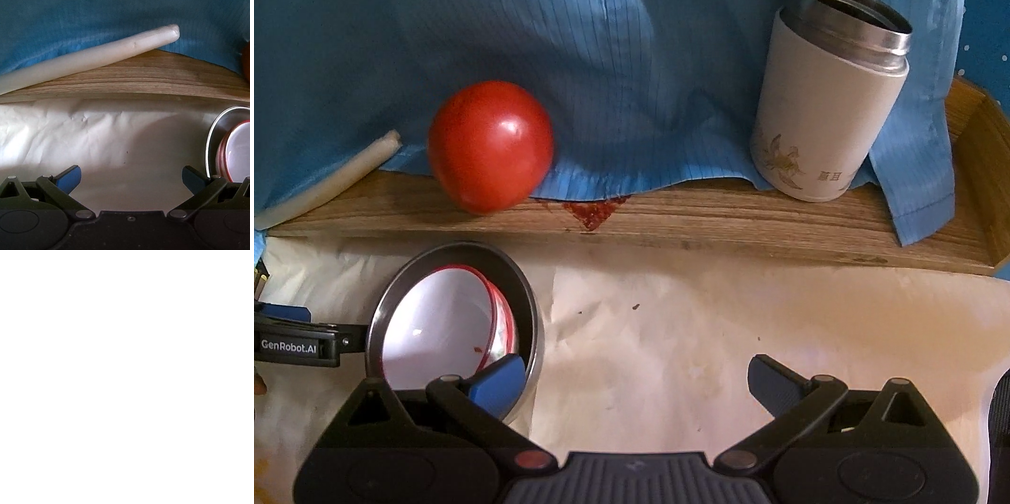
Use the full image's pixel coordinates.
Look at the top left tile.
1. What's the distance from my viewpoint to pixel column 246, row 169? Use mm. A rough figure will do.
150 mm
2. Between the steel plate at pixel column 216, row 127 and the white rod at pixel column 78, row 58, what's the distance? Use mm. A rough figure will do.
150 mm
3. What's the camera's distance to the steel plate at pixel column 216, row 127? Use mm. A rough figure will do.
148 mm
4. Could you estimate how far pixel column 189, row 52 is from the camera? Use mm. A rough figure will do.
152 mm
